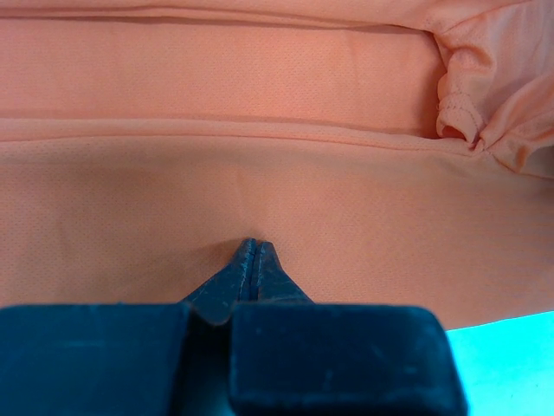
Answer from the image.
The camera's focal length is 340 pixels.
Find the distance between the point at (253, 125) and the camera. (in cm)
~14.6 cm

checking depth order, the point at (532, 328) or the point at (538, 130) nearer the camera?
the point at (538, 130)

depth check: the point at (79, 49) beyond the point at (524, 124)? True or false?
false

Need depth of the shirt at (260, 87) from the camera. (in cm)
~15.0 cm

Distance of the point at (205, 32) from camera < 30 cm? True or false?
true

Estimate the camera's range to the point at (235, 272). (in cm)
~10.5 cm

Taking depth into account, what's the distance between the point at (524, 124) and the shirt at (260, 87) (cm)?
~13.4 cm

